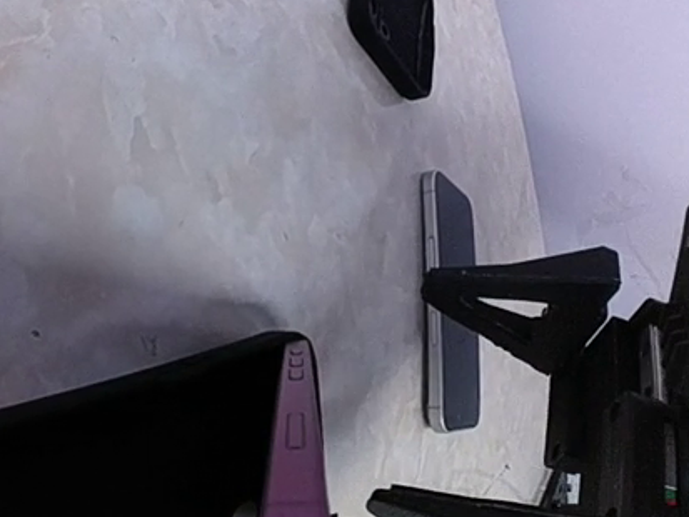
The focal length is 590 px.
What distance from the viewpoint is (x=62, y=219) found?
0.432 ft

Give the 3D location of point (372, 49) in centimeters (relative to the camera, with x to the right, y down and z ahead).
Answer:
(1.6, -10.5, 28.5)

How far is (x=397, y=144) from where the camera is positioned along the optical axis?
12.17 inches

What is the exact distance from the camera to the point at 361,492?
240 millimetres

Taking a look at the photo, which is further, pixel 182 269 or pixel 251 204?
pixel 251 204

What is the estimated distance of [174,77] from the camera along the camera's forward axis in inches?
6.68

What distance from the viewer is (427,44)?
13.40 inches

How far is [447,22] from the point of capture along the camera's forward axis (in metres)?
0.425

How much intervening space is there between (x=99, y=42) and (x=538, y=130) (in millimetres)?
625

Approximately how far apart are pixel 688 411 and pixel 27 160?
8.33 inches

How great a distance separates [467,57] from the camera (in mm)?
458

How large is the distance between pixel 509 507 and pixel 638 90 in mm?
607

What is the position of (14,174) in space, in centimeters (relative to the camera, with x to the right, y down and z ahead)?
(-7.6, -2.0, 12.1)

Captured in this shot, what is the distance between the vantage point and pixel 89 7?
14.2 centimetres

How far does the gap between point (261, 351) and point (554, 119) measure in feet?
1.970

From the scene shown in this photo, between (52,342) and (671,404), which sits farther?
(671,404)

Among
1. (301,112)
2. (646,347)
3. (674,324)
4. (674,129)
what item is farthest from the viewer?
(674,129)
